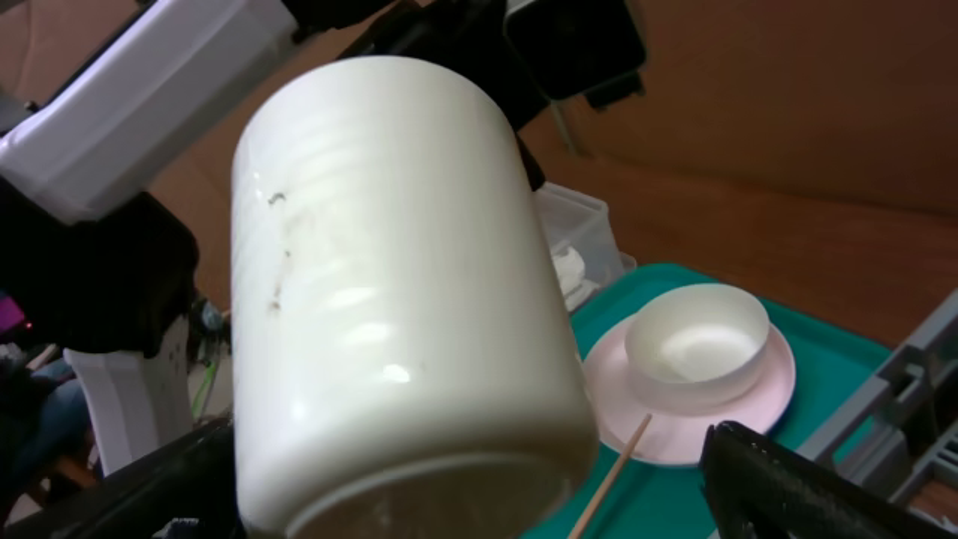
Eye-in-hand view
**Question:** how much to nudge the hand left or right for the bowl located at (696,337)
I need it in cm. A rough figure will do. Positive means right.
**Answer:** 22

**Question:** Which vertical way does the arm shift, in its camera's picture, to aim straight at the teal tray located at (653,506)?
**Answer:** down

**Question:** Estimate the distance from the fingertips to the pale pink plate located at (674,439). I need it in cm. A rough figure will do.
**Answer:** 37

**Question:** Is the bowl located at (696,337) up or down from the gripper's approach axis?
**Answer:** down

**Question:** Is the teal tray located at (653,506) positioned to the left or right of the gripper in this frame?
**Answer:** right

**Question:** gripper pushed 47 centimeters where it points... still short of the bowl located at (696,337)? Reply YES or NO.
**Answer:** NO

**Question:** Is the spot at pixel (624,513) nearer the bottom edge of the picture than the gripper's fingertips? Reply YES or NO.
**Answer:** YES

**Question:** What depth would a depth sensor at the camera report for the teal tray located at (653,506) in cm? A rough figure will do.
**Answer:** 37

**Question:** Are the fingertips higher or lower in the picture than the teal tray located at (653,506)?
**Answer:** higher

